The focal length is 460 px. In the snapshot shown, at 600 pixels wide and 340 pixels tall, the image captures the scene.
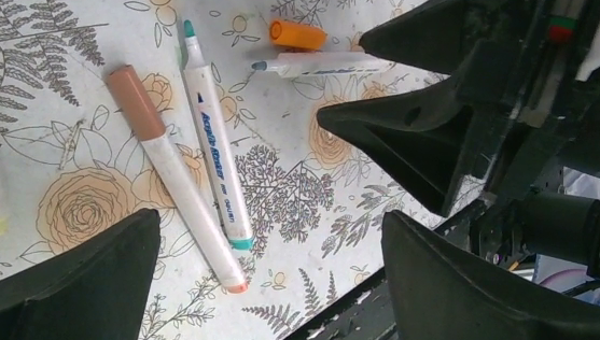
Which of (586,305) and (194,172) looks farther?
(194,172)

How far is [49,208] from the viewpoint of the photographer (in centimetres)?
17.4

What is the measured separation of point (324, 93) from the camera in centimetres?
27.1

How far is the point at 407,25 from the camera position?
0.743 ft

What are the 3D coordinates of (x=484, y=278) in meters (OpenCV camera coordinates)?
(0.036, 0.021, 0.092)

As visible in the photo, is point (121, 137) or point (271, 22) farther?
point (271, 22)

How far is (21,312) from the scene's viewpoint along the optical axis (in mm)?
69

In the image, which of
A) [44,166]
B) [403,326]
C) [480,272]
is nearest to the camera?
[480,272]

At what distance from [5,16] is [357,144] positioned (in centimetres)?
16.0

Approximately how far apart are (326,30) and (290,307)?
6.37 inches

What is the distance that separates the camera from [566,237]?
43.1cm

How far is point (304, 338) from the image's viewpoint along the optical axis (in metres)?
0.29

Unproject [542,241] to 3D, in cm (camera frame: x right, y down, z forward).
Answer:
(22.9, 6.8, 44.9)

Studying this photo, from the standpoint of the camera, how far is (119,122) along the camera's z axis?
0.19 m

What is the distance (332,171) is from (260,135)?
0.06 m

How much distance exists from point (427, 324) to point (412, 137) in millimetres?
112

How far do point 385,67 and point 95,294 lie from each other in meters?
0.25

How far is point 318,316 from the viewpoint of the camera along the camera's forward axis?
0.30 metres

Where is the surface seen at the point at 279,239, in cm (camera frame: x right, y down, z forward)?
(-1.2, 3.9, 26.1)

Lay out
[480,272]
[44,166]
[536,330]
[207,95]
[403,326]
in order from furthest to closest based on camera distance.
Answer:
1. [207,95]
2. [44,166]
3. [403,326]
4. [480,272]
5. [536,330]

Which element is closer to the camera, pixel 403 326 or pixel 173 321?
pixel 403 326

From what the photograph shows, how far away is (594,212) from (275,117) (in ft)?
1.08

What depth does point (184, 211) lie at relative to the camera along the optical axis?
8.26 inches
